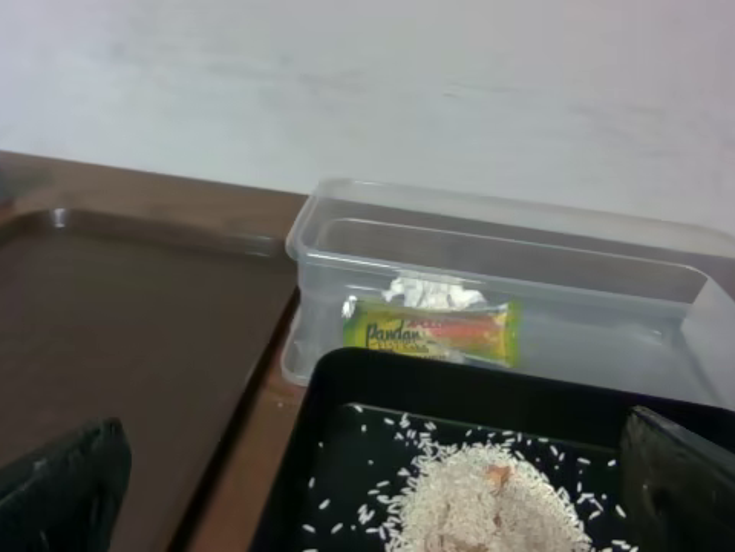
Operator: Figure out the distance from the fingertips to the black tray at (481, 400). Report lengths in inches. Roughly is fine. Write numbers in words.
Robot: nine inches
